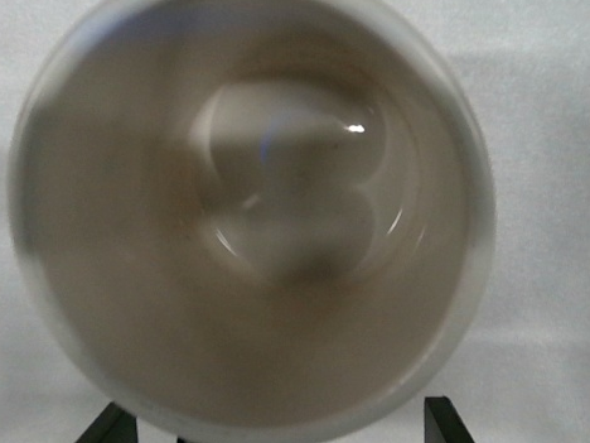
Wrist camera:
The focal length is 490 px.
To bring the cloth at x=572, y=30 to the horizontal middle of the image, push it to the left.
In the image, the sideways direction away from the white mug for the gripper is right.
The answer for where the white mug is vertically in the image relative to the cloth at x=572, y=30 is down.
